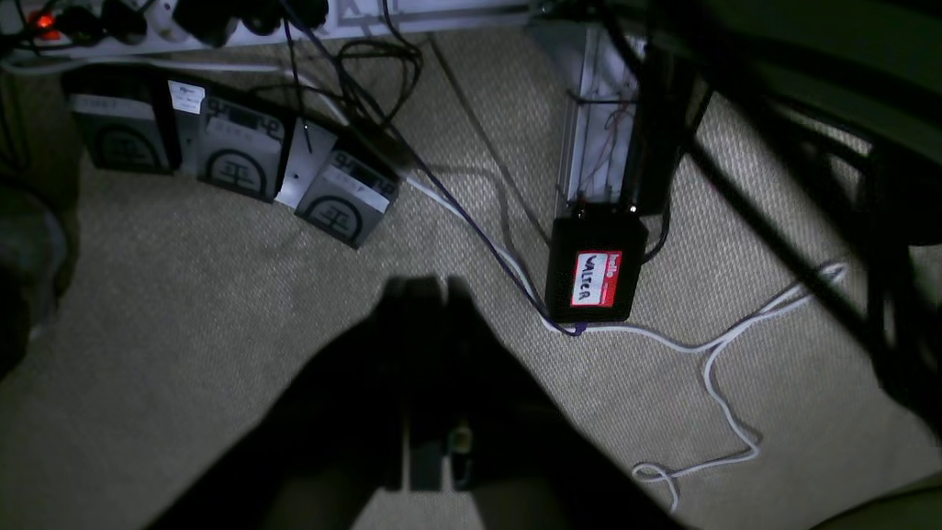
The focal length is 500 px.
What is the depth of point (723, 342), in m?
0.754
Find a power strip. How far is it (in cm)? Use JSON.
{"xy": [164, 14], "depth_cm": 43.8}
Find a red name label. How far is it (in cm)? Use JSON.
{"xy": [595, 271], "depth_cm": 59.3}
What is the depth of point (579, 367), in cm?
80.2
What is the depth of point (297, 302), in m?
0.748
